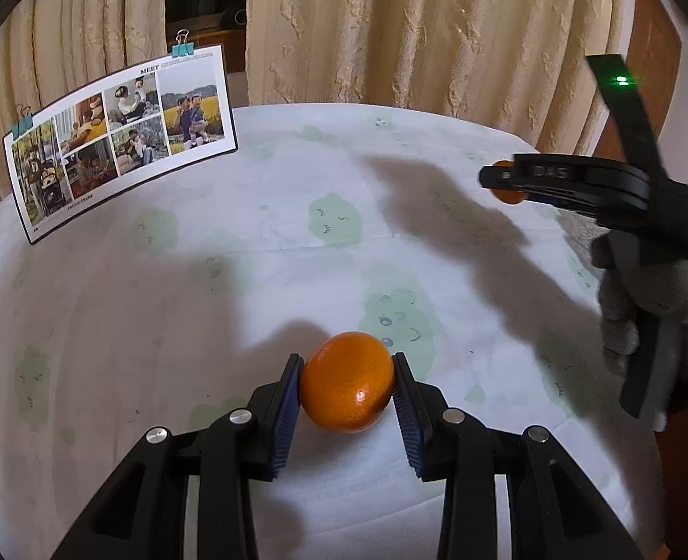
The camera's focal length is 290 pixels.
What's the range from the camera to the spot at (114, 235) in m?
Approximately 0.197 metres.

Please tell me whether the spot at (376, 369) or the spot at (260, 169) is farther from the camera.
It would be the spot at (260, 169).

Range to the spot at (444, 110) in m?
I'd say 0.610 metres.

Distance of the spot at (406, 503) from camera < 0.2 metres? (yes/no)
yes

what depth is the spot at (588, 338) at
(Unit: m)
Around 0.168 metres.

